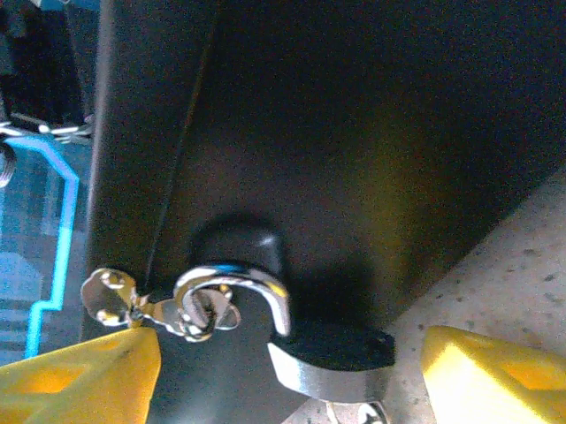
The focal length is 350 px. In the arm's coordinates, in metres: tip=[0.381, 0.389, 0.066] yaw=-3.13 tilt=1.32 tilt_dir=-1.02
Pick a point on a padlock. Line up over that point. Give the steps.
Padlock: at (329, 360)
Spot straight below the gripper: (289, 343)
Offset right in the image ≈ 0.009 m
Offset up in the image ≈ -0.004 m
Image right, in the arm's axes = (cos(yaw), sin(yaw)) = (cos(-3.13), sin(-3.13)) = (-1.000, -0.012)
Image up, in the arm's axes = (-sin(yaw), cos(yaw)) = (0.012, -1.000)
Move = offset right · image right + offset up · image up = 0.009 · (-1.000, -0.012) + (-0.004) · (0.012, -1.000) = (-0.009, 0.004) m
Target = tip + move = (0.381, 0.389) + (-0.009, 0.004) = (0.372, 0.393) m
Length of the move = √((-0.009)² + 0.004²) = 0.010 m
Lined up before moving (within 0.02 m)? 0.010 < 0.02, so yes
